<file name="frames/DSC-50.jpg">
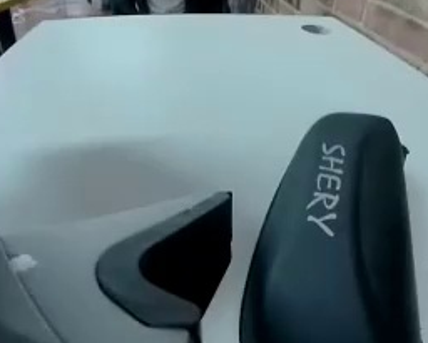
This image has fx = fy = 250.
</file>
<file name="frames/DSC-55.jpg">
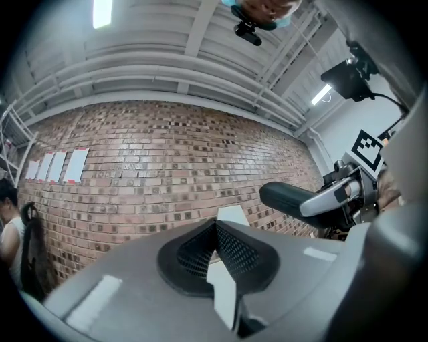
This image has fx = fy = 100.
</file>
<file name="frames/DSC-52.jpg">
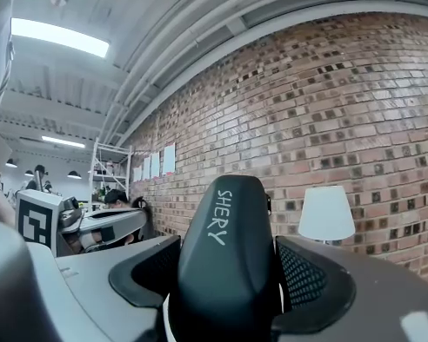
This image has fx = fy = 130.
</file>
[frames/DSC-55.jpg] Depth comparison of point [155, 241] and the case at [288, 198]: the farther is the case at [288, 198].
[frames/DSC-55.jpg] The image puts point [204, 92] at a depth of 59.3 inches.
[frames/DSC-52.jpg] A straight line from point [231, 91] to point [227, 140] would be 15.6 inches long.
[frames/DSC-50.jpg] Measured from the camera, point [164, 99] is 10.2 inches away.
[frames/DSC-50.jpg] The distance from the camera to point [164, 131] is 9.1 inches.
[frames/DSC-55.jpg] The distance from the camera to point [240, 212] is 22.0 inches.
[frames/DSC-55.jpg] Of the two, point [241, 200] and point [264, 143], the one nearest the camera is point [241, 200].
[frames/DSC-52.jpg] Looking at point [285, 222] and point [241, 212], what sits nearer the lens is point [241, 212].
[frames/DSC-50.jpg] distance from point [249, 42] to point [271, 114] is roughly 6.9 inches
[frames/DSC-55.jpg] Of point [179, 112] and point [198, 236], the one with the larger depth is point [179, 112].
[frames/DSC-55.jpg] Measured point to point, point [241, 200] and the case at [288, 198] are 27.1 inches apart.
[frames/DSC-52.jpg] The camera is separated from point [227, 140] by 33.6 inches.
